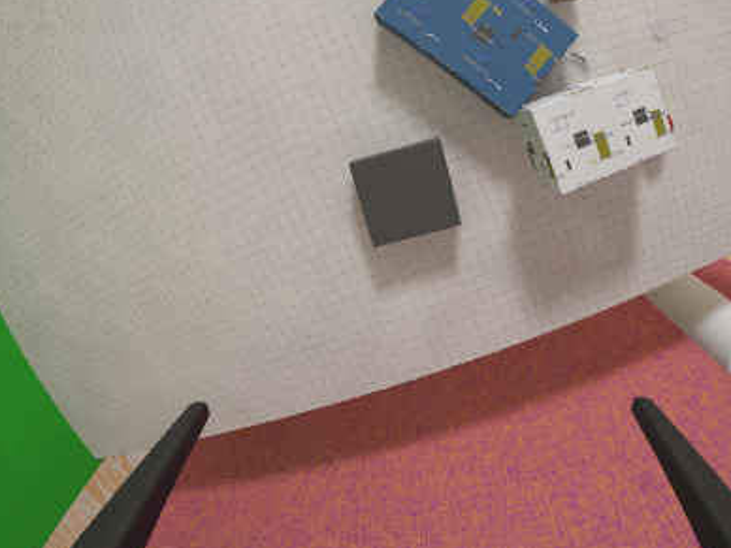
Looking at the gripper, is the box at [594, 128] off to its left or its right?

Right

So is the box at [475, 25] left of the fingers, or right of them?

Right

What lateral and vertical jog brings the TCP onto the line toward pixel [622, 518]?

21 cm right, then 31 cm down

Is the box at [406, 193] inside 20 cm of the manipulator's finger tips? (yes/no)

No

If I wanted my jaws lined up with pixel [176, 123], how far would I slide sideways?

23 cm left

